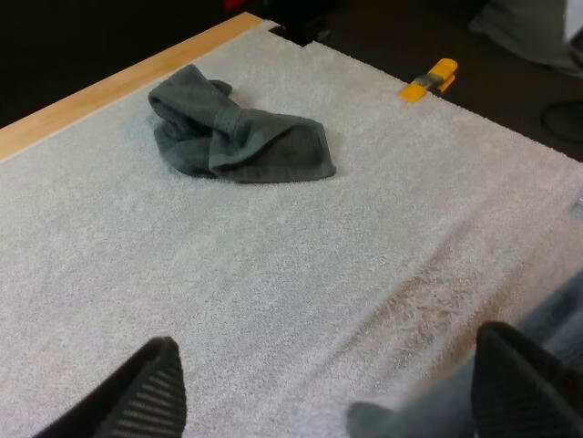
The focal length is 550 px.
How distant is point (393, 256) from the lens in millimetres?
489

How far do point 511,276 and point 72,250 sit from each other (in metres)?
0.375

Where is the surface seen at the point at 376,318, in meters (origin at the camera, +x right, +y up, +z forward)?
(0.059, -0.072, 0.445)

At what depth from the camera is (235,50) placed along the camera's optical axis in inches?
27.31

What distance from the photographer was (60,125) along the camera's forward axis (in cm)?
57.1

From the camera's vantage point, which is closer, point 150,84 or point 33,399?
point 33,399

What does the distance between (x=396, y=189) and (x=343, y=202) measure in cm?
5.8

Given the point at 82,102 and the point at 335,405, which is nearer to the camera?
the point at 335,405

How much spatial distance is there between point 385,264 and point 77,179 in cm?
29.4

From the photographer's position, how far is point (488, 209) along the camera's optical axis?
539mm

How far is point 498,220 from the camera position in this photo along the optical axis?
0.530 metres

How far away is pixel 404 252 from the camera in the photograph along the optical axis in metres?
0.494

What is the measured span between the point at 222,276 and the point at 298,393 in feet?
0.392

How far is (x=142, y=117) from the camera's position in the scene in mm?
584

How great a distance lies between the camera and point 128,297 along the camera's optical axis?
1.445 feet

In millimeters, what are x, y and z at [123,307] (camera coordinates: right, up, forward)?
(-140, -62, 434)

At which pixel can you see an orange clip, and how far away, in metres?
(428,80), 0.682 metres
